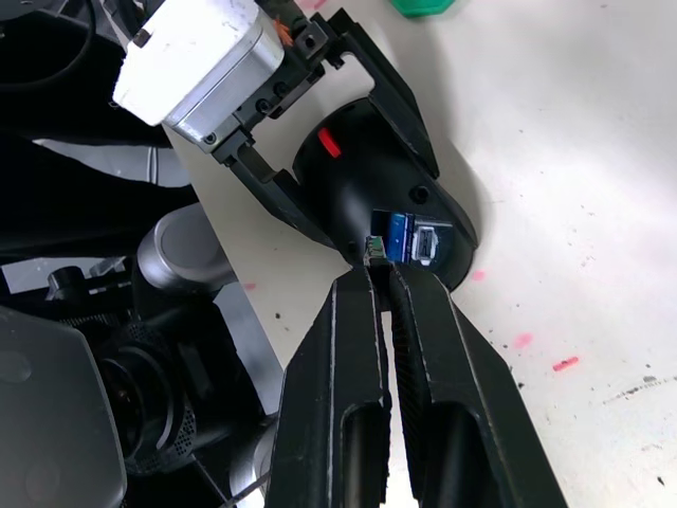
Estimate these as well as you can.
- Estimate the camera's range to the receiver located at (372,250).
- Looks like 109 mm.
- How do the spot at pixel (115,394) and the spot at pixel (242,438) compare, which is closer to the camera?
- The spot at pixel (115,394) is in front.
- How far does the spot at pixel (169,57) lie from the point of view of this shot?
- Depth: 108 mm.
